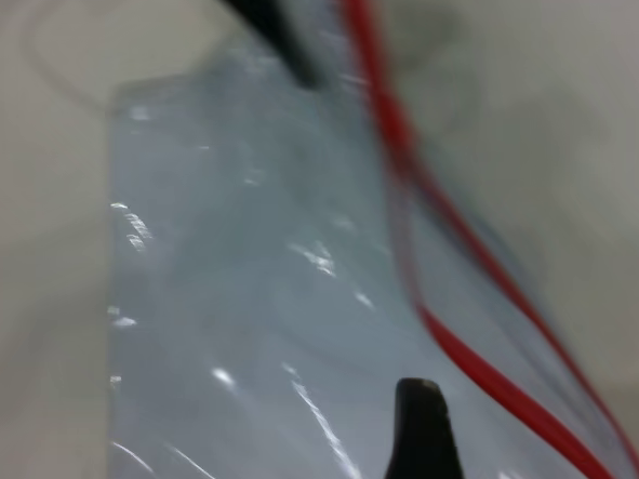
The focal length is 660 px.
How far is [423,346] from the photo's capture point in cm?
26.8

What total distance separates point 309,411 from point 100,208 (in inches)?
5.55

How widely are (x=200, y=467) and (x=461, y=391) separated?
0.112 meters

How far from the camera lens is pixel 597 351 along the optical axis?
25.5 cm

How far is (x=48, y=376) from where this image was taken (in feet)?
0.984

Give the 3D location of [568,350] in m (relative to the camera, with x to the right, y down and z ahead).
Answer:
(0.096, 0.043, 0.257)

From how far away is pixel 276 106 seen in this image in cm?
31.1

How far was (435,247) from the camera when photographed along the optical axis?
0.911ft

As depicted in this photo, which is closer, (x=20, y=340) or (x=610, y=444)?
(x=610, y=444)

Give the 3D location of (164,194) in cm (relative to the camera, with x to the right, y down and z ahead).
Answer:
(-7.3, -2.2, 31.1)

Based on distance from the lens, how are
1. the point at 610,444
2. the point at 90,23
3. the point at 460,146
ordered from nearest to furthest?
1. the point at 610,444
2. the point at 460,146
3. the point at 90,23

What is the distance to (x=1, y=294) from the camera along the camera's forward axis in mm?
316

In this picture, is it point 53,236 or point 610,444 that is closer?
point 610,444

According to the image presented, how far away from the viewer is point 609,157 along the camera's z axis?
274 mm

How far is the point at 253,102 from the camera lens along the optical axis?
0.314m

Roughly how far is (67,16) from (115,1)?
0.090ft

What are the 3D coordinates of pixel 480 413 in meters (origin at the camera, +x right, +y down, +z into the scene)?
(0.062, 0.068, 0.257)

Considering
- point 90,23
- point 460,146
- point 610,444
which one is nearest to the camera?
point 610,444

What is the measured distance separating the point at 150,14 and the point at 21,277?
147 mm

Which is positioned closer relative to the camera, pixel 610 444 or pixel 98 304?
pixel 610 444

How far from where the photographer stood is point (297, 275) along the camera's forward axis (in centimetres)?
28.7

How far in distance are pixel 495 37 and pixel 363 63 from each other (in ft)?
0.194

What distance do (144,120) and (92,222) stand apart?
0.184 feet
